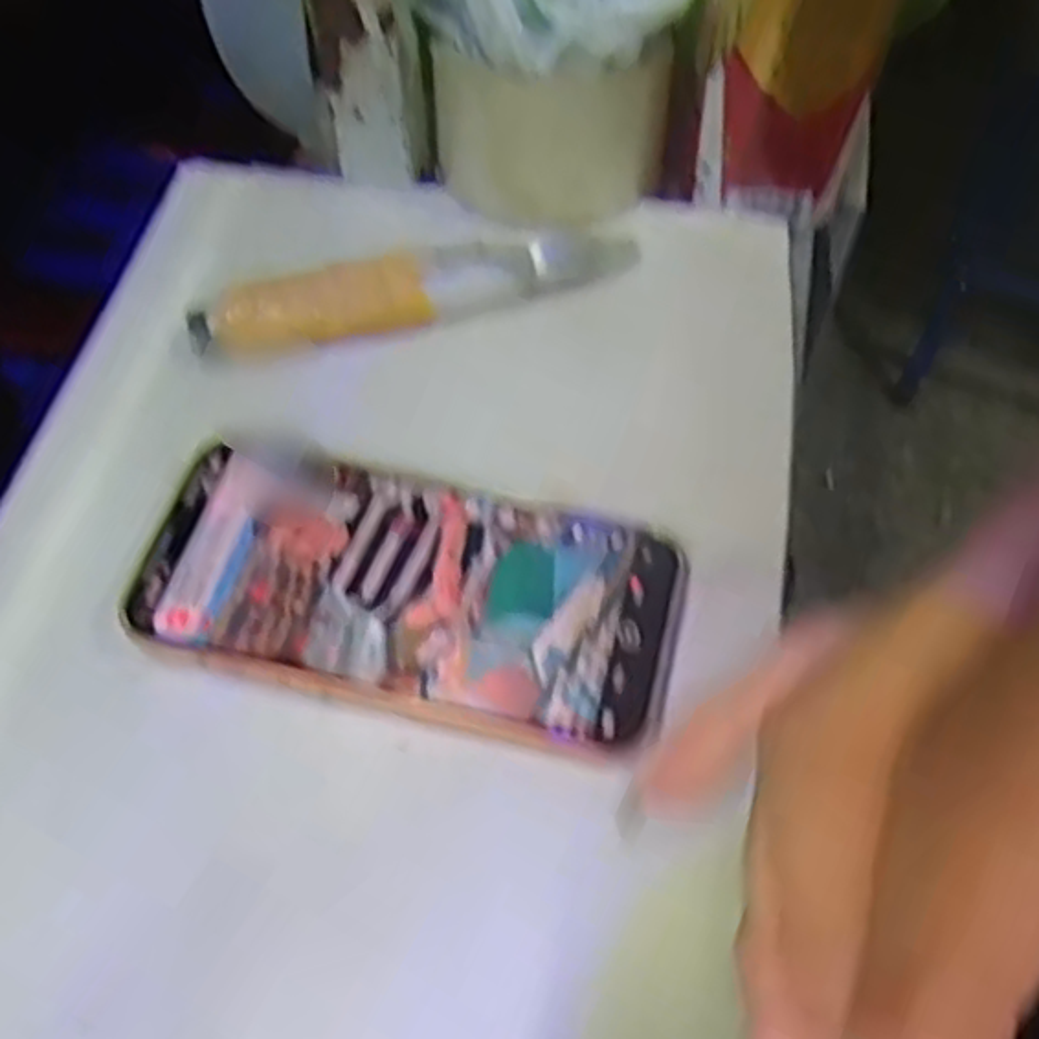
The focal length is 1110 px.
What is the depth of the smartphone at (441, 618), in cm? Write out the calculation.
Opposite edges: (154, 543), (675, 654)
True size across the view ≈ 16.5 cm
Size in the image = √((675 - 154)² + (654 - 543)²) = 533 px
Distance = focal length × true size / size in the image = 1110 × 16.5 / 533 = 34.4 cm
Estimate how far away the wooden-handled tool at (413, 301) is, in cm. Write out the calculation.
Opposite edges: (187, 329), (638, 250)
True size across the view ≈ 17.0 cm
Size in the image = √((638 - 187)² + (329 - 250)²) = 458 px
Distance = focal length × true size / size in the image = 1110 × 17.0 / 458 = 41.2 cm
